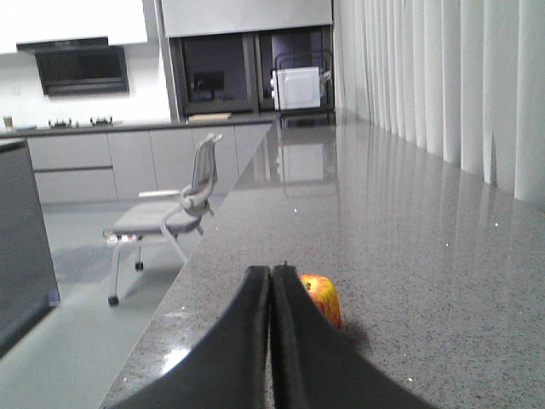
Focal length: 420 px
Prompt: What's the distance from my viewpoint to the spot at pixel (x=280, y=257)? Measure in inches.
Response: 27.1 in

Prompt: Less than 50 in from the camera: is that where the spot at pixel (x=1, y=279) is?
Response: nope

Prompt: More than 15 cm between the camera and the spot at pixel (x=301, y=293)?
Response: nope

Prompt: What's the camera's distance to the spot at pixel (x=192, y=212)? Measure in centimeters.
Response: 225.8 cm

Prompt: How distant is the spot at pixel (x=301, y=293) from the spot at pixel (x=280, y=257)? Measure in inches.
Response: 23.2 in

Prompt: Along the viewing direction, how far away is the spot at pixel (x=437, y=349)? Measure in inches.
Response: 17.1 in

